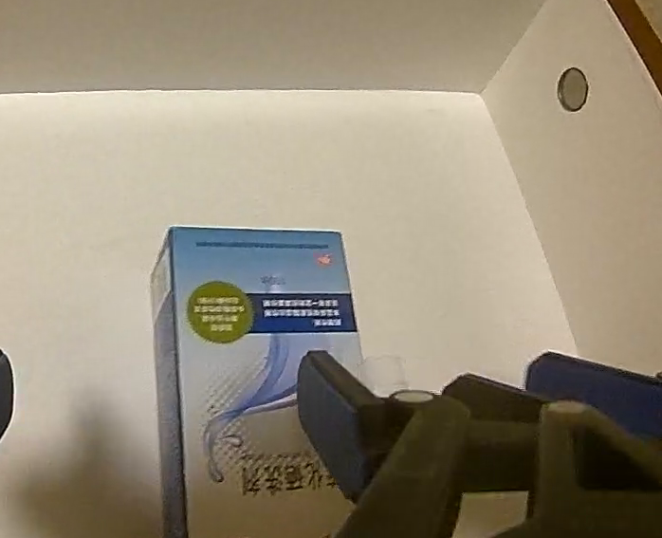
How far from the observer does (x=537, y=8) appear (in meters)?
0.322

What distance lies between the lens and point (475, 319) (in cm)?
31.8

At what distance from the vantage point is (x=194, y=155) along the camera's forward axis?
0.299m

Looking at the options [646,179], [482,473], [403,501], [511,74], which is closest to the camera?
[403,501]

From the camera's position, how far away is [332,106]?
338mm

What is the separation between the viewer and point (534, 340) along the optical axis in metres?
0.325

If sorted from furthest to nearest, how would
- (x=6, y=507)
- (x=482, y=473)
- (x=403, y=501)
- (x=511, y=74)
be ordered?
(x=511, y=74), (x=6, y=507), (x=482, y=473), (x=403, y=501)

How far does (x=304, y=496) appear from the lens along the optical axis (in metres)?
0.213

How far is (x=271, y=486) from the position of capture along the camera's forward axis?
0.691 ft

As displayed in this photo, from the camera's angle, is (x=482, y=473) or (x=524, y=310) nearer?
(x=482, y=473)

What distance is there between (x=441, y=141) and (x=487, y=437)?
0.270 meters

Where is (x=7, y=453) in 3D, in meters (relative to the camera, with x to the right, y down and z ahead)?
(-0.108, 0.066, 0.221)

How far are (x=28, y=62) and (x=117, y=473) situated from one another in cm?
16.7

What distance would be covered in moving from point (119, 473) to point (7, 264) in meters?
0.090

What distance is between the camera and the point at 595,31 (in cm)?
29.5

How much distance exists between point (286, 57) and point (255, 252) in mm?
110

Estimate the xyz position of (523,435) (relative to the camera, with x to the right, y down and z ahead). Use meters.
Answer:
(0.029, 0.024, 0.100)

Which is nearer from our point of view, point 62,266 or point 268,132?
point 62,266

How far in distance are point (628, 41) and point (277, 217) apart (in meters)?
0.173

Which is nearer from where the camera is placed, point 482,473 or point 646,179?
point 482,473

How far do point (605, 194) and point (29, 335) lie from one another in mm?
250

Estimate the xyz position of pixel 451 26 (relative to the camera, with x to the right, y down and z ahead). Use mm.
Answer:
(61, -111, 318)

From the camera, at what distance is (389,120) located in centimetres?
34.8
